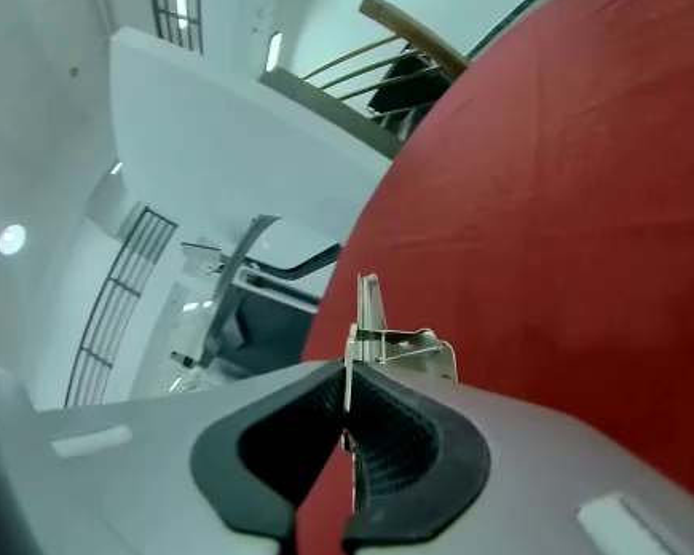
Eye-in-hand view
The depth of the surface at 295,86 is 0.776 metres.
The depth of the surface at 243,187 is 1.245 metres.
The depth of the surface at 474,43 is 1.808 metres.
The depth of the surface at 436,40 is 1.291 metres.
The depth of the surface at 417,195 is 0.391 metres.
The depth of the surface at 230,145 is 0.965 metres.
